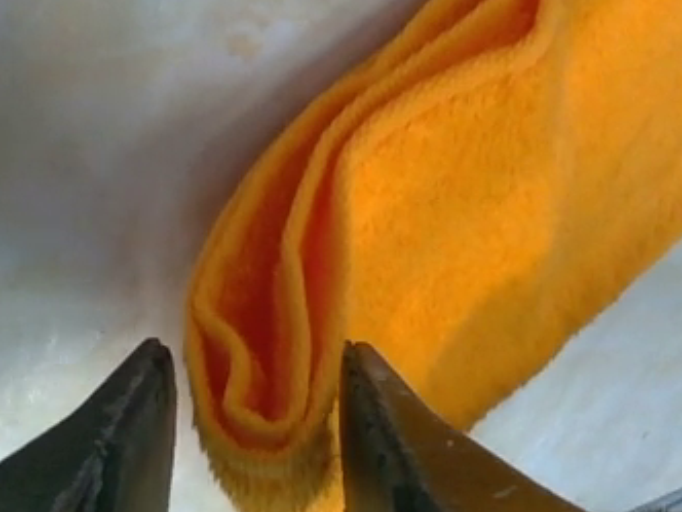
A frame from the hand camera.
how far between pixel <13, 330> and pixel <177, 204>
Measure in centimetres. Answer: 3.3 centimetres
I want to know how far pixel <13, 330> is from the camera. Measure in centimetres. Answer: 13.5 centimetres
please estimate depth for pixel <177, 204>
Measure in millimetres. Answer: 143 millimetres
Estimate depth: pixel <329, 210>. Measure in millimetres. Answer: 146 millimetres
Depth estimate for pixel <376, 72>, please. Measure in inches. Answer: 5.9 inches
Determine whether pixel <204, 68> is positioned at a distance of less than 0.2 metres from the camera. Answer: yes
